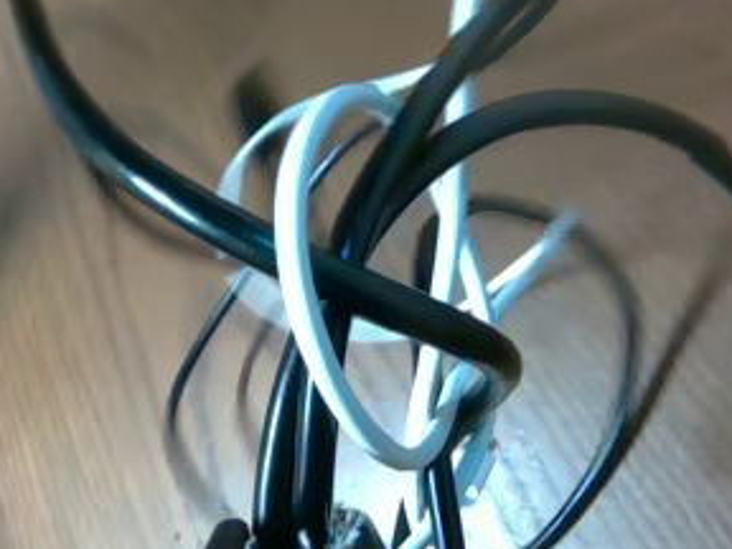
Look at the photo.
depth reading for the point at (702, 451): 9.0 in.
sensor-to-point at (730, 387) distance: 9.0 in.
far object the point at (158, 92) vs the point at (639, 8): The point at (158, 92).
